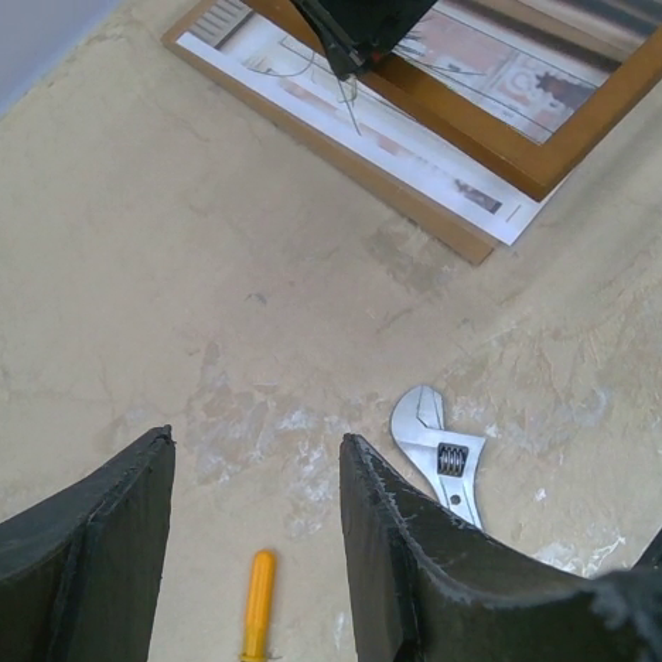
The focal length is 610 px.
To line up with the plain cork-brown backing board at 444,225, the gripper must shift right.
Ignoring sideways offset, the plain cork-brown backing board at 444,225 is ahead of the fingertips along the approach axis by thirty-two centimetres.
The camera sees the yellow-handled screwdriver at 260,607 at a depth of forty-two centimetres.
